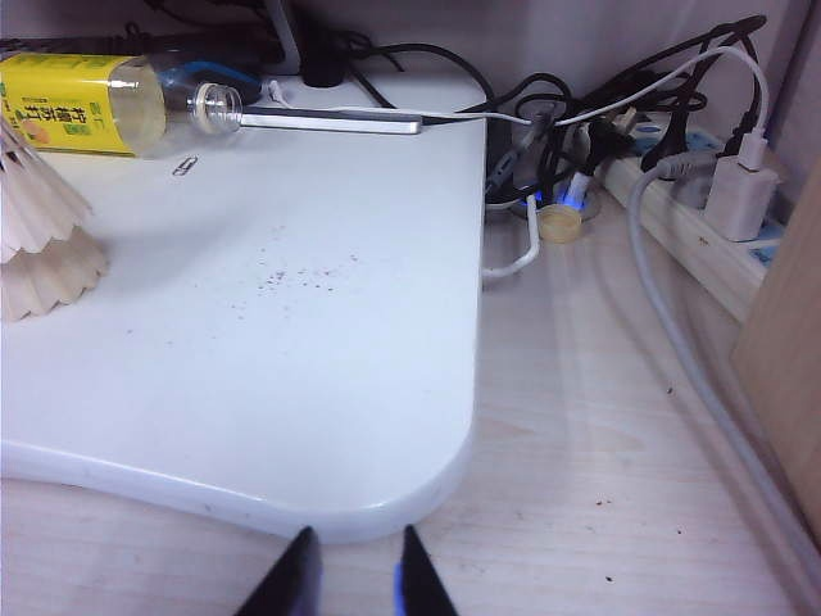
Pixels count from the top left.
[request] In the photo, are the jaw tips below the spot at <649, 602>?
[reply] No.
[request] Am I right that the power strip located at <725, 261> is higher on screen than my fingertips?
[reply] Yes.
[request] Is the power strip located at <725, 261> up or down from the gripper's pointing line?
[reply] You'd move down.
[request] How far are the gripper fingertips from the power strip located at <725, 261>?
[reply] 32.2 cm from the fingertips.
